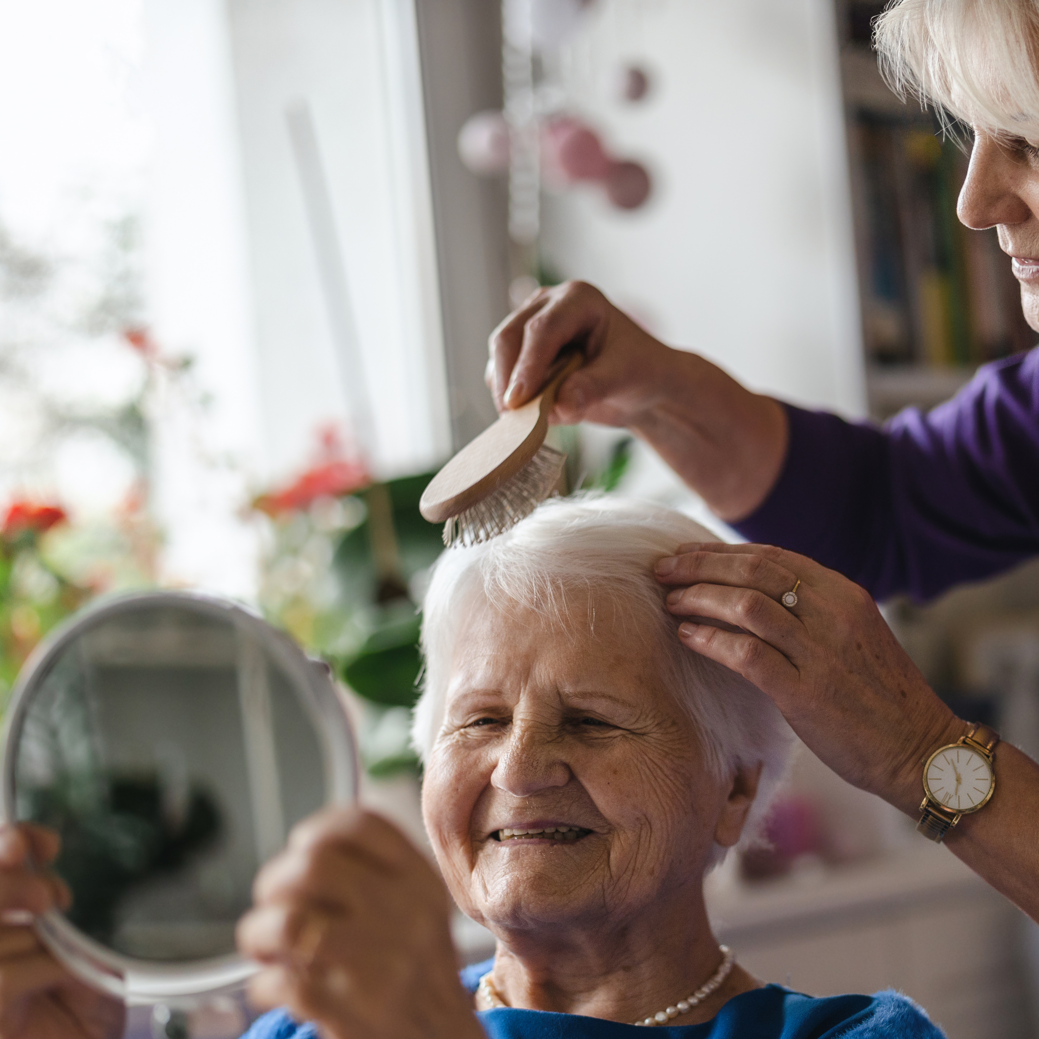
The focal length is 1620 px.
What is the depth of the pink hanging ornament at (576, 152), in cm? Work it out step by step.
Edge pixels: (566, 112), (566, 183)
Real span ~ 10.0 cm
Span in the image = 183 - 112 = 71 px
Depth = focal length * real span / span in the image = 1620 * 10.0 / 71 = 228.2 cm
